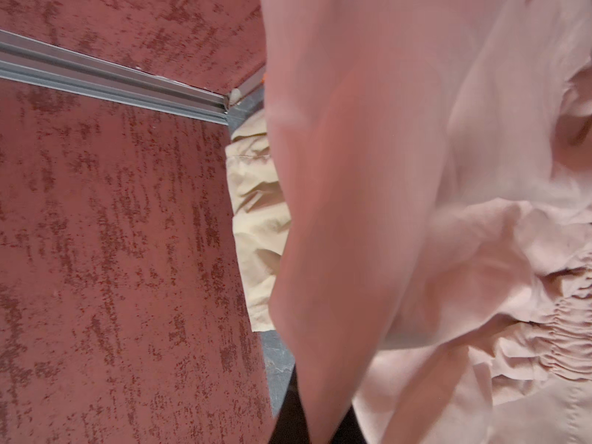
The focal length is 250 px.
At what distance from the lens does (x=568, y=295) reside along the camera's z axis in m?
0.177

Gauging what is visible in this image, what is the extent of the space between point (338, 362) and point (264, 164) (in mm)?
270

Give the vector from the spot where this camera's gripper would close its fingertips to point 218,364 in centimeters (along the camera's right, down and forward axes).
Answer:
(-13.7, 17.7, 34.6)

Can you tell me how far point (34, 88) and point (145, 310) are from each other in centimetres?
29.0

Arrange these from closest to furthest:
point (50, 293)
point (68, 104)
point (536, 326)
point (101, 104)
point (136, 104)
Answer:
point (536, 326)
point (50, 293)
point (68, 104)
point (101, 104)
point (136, 104)

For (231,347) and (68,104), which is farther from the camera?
(231,347)

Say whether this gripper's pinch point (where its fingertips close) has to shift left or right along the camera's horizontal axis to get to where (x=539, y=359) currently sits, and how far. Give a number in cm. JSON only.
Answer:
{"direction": "right", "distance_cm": 19.7}

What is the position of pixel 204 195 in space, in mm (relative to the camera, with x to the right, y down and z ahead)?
(-161, -44, 458)

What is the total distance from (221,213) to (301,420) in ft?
1.453

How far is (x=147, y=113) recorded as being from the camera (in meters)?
0.409

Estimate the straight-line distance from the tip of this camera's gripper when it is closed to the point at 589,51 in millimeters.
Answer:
238

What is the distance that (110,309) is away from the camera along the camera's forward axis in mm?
348

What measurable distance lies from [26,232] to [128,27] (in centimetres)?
24.5

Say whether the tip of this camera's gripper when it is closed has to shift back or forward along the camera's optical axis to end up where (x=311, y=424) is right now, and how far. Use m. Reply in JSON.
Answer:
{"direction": "back", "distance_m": 0.030}

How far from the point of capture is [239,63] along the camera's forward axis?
0.384 meters

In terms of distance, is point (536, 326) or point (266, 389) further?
point (266, 389)

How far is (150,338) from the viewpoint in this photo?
14.78 inches

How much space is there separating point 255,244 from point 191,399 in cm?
25.5

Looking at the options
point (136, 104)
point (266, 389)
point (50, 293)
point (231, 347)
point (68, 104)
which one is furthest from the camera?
point (266, 389)

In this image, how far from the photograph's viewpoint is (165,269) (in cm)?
40.0

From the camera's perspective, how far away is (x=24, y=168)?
31.0cm

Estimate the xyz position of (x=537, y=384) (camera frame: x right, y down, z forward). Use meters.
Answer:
(0.202, 0.127, 0.193)

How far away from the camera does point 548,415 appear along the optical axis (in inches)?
7.53

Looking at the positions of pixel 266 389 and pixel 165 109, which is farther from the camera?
pixel 266 389

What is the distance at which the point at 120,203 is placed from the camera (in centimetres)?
37.0

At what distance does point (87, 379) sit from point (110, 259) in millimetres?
134

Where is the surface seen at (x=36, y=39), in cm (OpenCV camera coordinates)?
(-28.8, -19.1, 30.2)
